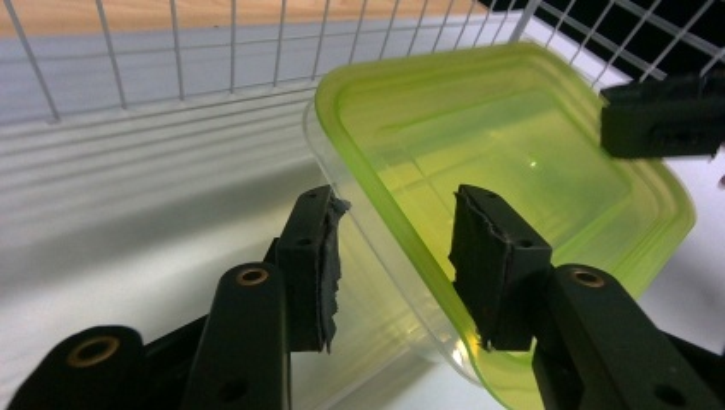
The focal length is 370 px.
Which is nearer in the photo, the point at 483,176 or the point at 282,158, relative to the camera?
the point at 282,158

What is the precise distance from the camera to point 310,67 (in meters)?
0.236

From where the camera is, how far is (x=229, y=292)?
6.6 centimetres

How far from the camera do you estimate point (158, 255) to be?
0.432ft

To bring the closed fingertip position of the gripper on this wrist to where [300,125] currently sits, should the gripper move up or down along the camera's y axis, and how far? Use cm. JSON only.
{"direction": "up", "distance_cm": 5.0}

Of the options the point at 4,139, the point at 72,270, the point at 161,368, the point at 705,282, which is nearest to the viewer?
the point at 161,368

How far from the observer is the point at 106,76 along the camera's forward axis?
0.186 metres

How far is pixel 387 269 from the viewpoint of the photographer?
145mm

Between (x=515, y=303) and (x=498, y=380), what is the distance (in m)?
0.021

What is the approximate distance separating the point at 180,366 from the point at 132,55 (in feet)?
0.663

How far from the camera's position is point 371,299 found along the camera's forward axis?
144mm

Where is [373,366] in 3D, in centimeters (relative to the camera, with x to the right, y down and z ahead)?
(0.4, 5.6, 12.8)

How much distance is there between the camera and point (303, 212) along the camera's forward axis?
0.291ft

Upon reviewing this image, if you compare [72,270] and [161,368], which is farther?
[72,270]

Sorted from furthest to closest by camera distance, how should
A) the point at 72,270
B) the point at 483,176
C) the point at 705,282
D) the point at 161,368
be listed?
the point at 705,282 > the point at 483,176 > the point at 72,270 > the point at 161,368

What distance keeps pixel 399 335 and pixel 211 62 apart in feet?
0.598

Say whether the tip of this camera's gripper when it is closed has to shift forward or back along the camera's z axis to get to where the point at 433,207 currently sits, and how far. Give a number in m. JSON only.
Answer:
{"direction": "forward", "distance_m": 0.065}

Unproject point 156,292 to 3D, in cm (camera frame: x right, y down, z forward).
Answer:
(-6.9, 2.9, 12.3)

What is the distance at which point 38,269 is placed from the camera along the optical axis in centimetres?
11.8

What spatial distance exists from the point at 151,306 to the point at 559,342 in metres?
0.118

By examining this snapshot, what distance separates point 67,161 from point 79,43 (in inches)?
3.88

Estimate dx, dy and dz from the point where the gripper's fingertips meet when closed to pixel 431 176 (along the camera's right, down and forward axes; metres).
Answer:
(0.025, -0.022, 0.073)

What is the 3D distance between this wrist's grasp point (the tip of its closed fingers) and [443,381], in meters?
0.073

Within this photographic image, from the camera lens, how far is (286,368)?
0.052 meters

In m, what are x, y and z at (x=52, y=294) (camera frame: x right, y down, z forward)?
(-0.097, 0.028, 0.114)

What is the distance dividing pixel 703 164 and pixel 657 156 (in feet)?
0.811

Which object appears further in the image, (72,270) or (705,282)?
(705,282)
